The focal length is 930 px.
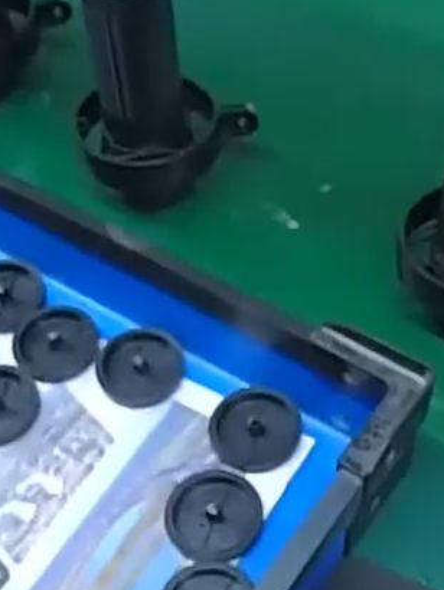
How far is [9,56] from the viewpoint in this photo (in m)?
0.728

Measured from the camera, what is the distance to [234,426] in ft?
1.762

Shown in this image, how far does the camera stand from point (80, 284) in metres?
0.614

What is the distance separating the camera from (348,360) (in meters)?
0.479

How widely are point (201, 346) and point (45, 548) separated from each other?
15.6 cm

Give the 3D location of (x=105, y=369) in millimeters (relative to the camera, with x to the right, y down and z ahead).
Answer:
(-71, 47, 570)

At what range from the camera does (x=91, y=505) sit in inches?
20.48

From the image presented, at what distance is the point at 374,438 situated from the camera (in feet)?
1.460

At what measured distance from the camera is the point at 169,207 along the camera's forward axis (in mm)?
690

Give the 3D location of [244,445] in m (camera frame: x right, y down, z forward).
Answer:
(0.013, 0.088, 0.531)

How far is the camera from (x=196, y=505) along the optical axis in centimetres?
50.4

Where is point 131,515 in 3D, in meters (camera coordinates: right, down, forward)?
(-0.051, 0.126, 0.514)

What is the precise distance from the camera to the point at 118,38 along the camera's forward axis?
584mm
